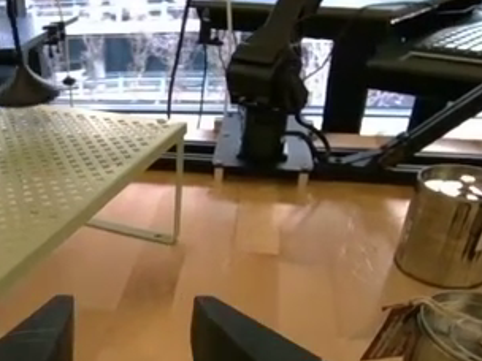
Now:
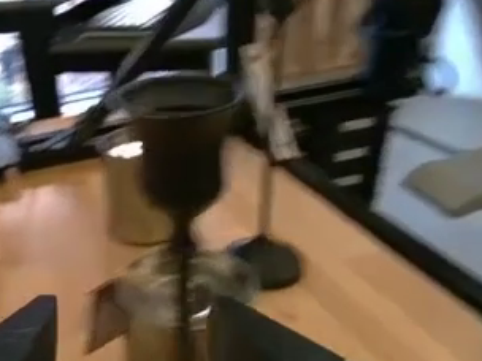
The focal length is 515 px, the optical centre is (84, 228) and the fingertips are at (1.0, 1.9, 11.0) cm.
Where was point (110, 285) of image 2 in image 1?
[413, 308]
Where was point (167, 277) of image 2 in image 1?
[475, 320]
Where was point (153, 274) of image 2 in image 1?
[459, 312]
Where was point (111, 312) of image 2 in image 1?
[397, 332]
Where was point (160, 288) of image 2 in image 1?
[467, 327]
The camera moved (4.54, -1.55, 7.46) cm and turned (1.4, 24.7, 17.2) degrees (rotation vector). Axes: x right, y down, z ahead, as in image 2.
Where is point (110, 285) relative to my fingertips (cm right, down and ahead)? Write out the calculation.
In image 1: (413, 308)
Lens distortion: small
Without the rotation = (413, 308) rotated by (-1.4, -24.7, -17.2) degrees = (167, 252)
Shift in x = 167 - 110 = 57 px
Pixels from centre = 167 - 84 = 83 px
Depth = (focal length * move right - pixels from centre * move ahead) / shift = (515 * 4.54 - 83 * 7.46) / 57 = (2338.1 - 619.18) / 57 = 1718.92 / 57 = 30.2 cm
Right of the camera = (x - centre x) * depth / focal length = (110 - 84) * 30.2 / 515 = 1.5 cm
Down from the camera = (y - centre y) * depth / focal length = (285 - 228) * 30.2 / 515 = 3.3 cm
From the fingertips = (right, down, depth) - fingertips = (1.5, 3.3, 30.2) - (1.0, 1.9, 11.0) = (0.5, 1.4, 19.2) cm
Is that point where the fingertips would close? no
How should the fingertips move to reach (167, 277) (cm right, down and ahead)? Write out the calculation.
In image 1: (475, 320)
Lens distortion: too large to triangulate
Depth by eye ~ 29.5 cm
Right of the camera = (x - centre x) * depth / focal length = (167 - 84) * 29.5 / 515 = 4.8 cm
Down from the camera = (y - centre y) * depth / focal length = (277 - 228) * 29.5 / 515 = 2.8 cm
From the fingertips = (right, down, depth) - fingertips = (4.8, 2.8, 29.5) - (1.0, 1.9, 11.0) = (3.8, 0.9, 18.5) cm
Is that point where the fingertips would close? no
